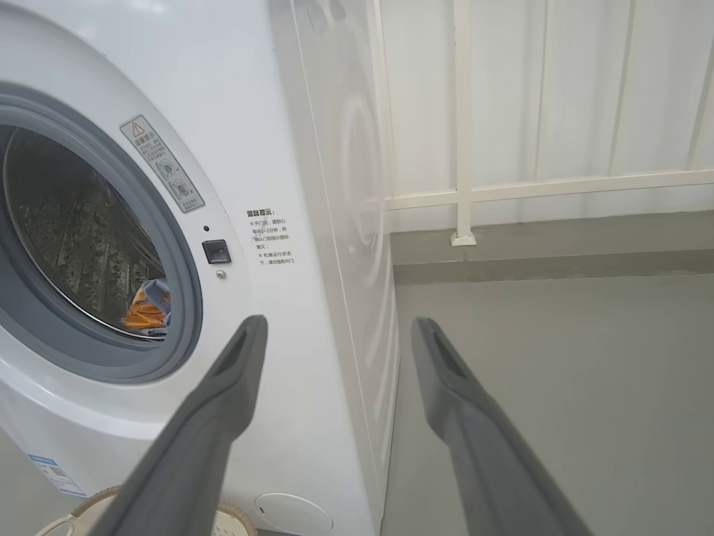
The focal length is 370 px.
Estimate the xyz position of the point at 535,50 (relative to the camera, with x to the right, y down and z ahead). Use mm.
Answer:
(469, -569, 1020)

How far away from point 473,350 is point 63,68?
85.2 cm

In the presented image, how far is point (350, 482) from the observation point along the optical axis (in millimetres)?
406

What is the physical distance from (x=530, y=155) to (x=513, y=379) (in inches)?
27.33

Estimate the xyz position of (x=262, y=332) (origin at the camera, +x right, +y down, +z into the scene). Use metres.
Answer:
(-0.026, 0.018, 0.099)

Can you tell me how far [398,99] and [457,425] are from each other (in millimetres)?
1177

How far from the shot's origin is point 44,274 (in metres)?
0.485

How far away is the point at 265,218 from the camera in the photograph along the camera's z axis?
0.909 feet

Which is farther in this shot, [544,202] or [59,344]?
[544,202]

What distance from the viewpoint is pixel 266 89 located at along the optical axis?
0.786 feet

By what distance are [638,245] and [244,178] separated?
115.6 centimetres

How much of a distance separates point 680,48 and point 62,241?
4.629ft

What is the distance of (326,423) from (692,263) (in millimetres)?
1123

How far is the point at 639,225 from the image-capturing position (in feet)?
3.774

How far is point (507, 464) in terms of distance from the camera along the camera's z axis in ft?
0.205

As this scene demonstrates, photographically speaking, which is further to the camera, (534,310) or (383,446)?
(534,310)

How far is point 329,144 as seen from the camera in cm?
32.5

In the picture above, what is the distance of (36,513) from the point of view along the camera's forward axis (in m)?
0.591

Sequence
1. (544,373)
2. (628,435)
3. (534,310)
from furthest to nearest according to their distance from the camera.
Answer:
(534,310) → (544,373) → (628,435)

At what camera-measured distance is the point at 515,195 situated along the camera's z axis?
1156mm

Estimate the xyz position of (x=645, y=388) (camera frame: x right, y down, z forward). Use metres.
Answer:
(0.542, 0.226, 0.690)

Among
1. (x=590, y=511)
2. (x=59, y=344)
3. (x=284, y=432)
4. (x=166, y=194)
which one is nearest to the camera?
(x=166, y=194)

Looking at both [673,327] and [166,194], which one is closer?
[166,194]
